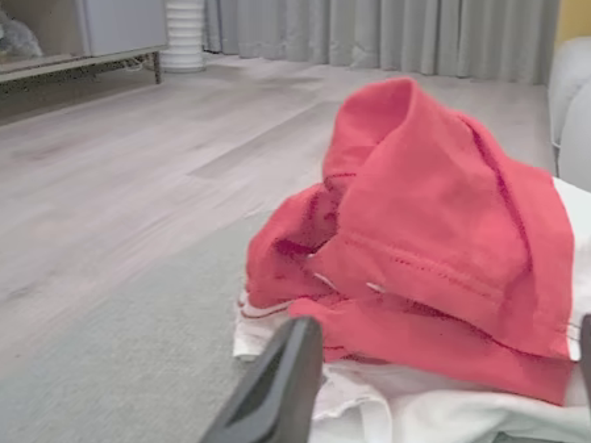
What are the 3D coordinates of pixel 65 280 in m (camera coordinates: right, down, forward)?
(-0.417, 0.115, 1.313)

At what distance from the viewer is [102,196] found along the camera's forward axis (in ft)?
5.657

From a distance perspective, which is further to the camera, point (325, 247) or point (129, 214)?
point (129, 214)

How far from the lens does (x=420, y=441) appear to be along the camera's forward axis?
0.227 metres

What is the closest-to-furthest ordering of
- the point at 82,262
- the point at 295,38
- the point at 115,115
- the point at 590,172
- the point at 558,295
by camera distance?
1. the point at 558,295
2. the point at 590,172
3. the point at 82,262
4. the point at 115,115
5. the point at 295,38

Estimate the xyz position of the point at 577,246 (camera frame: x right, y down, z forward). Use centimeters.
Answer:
(11.9, 1.0, 25.8)

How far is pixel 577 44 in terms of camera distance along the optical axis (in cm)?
230.0

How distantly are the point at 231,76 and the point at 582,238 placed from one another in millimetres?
3183

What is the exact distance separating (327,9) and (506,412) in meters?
3.793

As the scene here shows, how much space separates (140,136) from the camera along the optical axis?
2278 millimetres

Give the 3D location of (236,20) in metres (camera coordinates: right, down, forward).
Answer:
(-0.312, -1.149, 3.997)

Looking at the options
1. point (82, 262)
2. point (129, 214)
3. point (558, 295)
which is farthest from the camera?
point (129, 214)

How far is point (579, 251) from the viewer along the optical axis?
0.256 m

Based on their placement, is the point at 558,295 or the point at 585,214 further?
the point at 585,214

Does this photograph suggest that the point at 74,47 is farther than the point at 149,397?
Yes

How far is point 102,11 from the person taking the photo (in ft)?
8.806

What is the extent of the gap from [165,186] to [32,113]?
0.995 metres

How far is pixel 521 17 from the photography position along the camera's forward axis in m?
3.456

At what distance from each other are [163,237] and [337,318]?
49.74 inches

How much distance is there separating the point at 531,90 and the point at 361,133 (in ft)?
10.574

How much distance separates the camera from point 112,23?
2745mm

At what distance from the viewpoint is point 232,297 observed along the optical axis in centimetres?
39.7

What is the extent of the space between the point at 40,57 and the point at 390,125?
2.605 m
